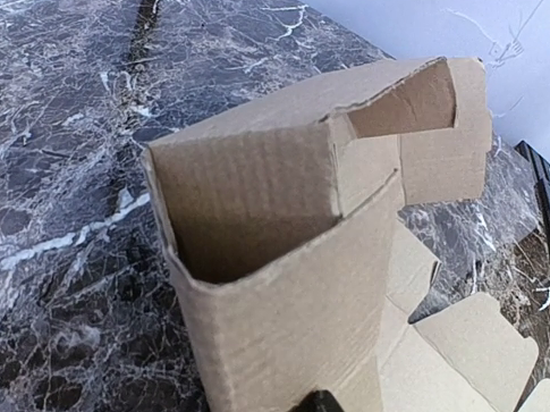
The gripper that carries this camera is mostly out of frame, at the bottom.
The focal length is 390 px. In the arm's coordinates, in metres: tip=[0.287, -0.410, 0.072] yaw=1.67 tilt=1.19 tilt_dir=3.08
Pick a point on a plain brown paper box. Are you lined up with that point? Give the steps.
Plain brown paper box: pixel (279, 194)
Where the gripper would land if it went straight down: (265, 408)
Error right in the picture: about -0.014 m (measured in the arm's xy plane; from this camera angle, the point appears right of the landing spot)
Error up in the picture: about 0.033 m
Picture right, in the arm's axes = (cos(yaw), sin(yaw)) = (cos(1.67), sin(1.67)) = (-0.099, 0.995)
Picture up, in the arm's axes = (-sin(yaw), cos(yaw)) = (-0.995, -0.099)
Move = error right * picture right + error up * picture up = -0.014 * (-0.099, 0.995) + 0.033 * (-0.995, -0.099) = (-0.031, -0.017) m
New position = tip + move = (0.287, -0.410) + (-0.031, -0.017) = (0.256, -0.427) m
Distance to move = sqrt((-0.031)^2 + (-0.017)^2) = 0.035 m
Lined up (within 0.02 m)? 0.035 >= 0.02, so no
